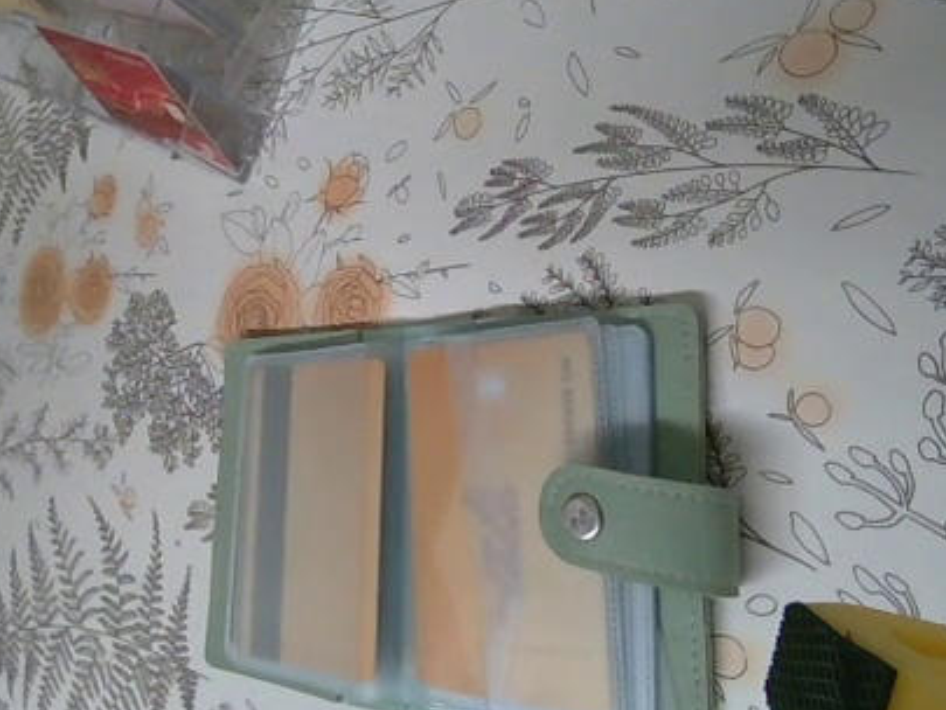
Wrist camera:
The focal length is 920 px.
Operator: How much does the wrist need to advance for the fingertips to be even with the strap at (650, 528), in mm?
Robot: 77 millimetres
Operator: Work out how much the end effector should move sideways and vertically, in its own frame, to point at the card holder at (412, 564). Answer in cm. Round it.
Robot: 2 centimetres right, then 9 centimetres down
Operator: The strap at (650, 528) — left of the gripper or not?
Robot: no
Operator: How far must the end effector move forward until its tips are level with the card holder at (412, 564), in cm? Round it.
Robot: 11 centimetres
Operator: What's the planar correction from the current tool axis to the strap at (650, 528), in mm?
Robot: 61 millimetres right, then 47 millimetres down
